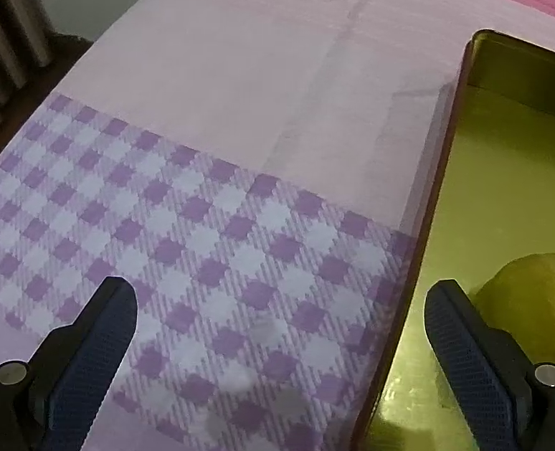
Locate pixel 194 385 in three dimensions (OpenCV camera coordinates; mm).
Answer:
(-36, 71, 182)

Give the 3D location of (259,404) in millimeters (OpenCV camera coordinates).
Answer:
(-7, 77, 178)

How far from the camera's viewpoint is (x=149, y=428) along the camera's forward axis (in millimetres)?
174

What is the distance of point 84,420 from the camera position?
0.078m

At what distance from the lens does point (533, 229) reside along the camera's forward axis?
0.206 metres

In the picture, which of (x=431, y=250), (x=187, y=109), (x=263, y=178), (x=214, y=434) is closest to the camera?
(x=214, y=434)

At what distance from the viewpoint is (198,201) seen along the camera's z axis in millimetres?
220

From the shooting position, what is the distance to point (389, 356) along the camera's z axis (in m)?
0.141

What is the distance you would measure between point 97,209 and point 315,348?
0.130 m

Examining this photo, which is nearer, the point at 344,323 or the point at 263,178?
the point at 344,323

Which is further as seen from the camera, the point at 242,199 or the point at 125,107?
the point at 125,107

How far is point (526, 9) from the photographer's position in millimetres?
287

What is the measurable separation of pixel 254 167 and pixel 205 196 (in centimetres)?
3.0

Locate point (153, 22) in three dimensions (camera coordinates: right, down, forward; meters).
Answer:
(-0.090, -0.143, 0.283)

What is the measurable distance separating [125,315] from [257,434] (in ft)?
0.324

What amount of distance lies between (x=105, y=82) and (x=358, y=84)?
0.161m

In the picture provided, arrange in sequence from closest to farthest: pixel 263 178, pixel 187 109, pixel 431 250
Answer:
pixel 431 250
pixel 263 178
pixel 187 109

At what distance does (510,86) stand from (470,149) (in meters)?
0.054

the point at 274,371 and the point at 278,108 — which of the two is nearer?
the point at 274,371

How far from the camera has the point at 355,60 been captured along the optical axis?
0.259 metres

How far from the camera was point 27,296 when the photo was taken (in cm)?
20.0

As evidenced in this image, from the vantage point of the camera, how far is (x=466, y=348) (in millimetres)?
89

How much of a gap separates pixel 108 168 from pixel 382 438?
0.193 metres
